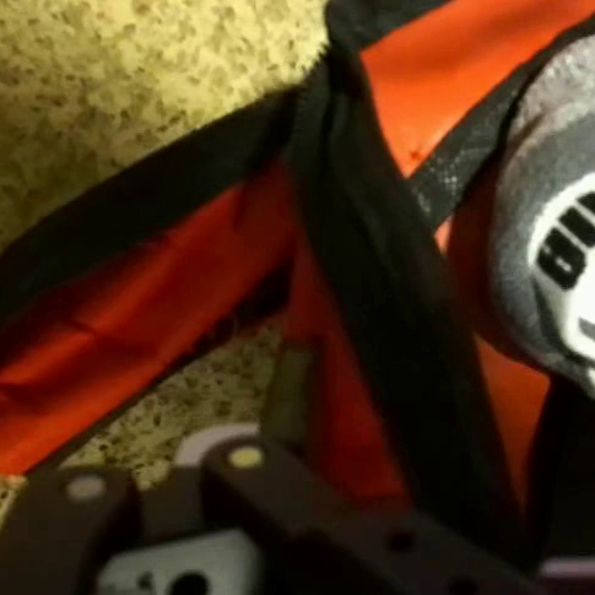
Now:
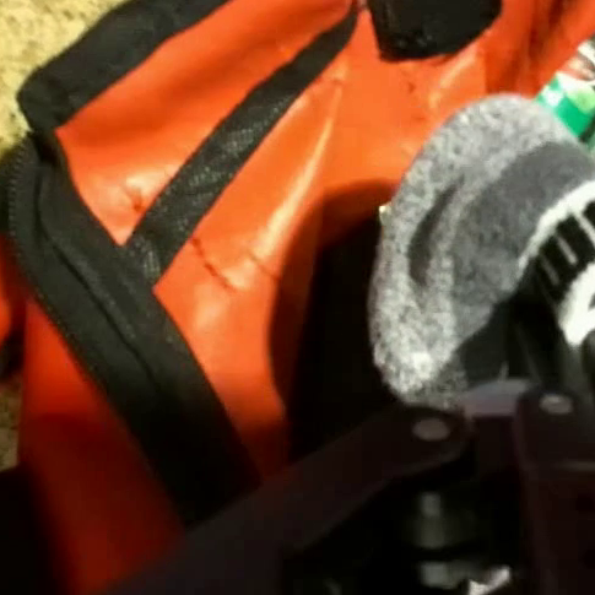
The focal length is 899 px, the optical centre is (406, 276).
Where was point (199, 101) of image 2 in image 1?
[506, 40]
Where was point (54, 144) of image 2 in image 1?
[358, 69]
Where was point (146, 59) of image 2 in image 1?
out of view
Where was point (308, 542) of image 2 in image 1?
on the gripper
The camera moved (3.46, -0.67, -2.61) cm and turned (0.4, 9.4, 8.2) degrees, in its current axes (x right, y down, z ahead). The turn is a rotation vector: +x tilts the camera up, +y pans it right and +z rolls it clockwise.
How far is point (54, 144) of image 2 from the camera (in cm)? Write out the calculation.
Match in image 1: (358, 69)
Lens distortion: small
Without the rotation = (358, 69) rotated by (-0.4, -9.4, -8.2) degrees = (178, 90)
Parallax in x = 178 - 54 = 124 px
Pixels from centre = 178 - 406 = -228 px
Depth = (focal length * move right - pixels from centre * move ahead) / parallax = (899 * 3.46 - (-228) * (-2.61)) / 124 = (3110.54 - 595.08) / 124 = 2515.46 / 124 = 20.3 cm
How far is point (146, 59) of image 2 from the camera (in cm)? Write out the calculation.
Match in image 1: out of view, so can't triangulate
Depth: about 19.4 cm
